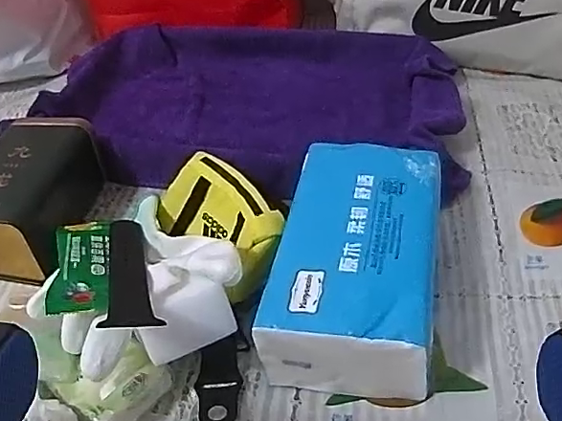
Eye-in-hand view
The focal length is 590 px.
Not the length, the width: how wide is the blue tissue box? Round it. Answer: approx. 0.08 m
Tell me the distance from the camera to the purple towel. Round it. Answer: approx. 0.55 m
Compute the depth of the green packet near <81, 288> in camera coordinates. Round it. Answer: approx. 0.29 m
